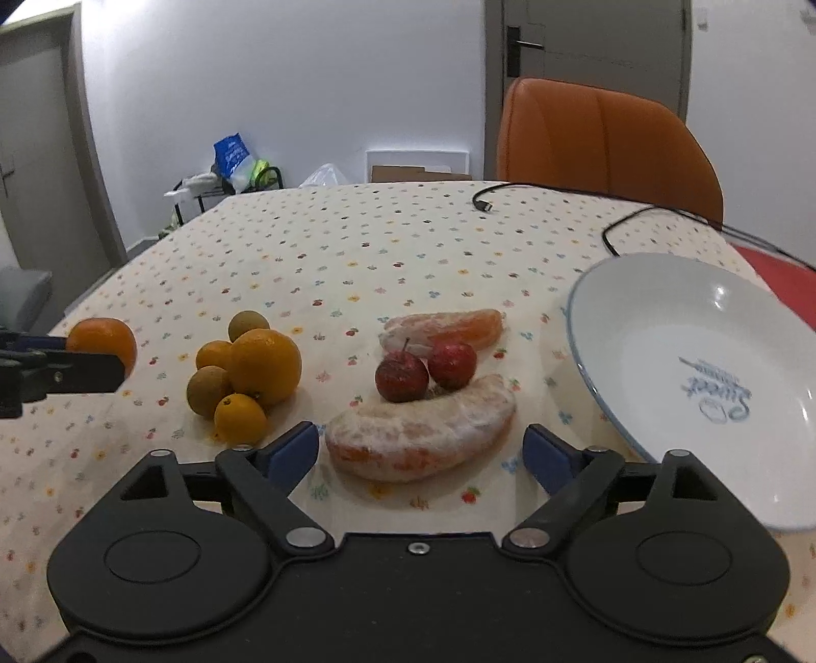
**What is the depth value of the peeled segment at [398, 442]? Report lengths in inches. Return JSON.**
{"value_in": 5.6}

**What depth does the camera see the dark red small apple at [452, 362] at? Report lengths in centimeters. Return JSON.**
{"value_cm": 18.1}

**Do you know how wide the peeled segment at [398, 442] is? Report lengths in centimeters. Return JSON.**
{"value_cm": 3.1}

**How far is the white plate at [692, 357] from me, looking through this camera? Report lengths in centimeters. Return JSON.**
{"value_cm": 19.5}

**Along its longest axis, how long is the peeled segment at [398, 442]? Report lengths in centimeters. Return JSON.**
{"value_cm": 7.9}

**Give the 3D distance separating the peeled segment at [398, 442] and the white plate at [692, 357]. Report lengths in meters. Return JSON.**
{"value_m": 0.189}

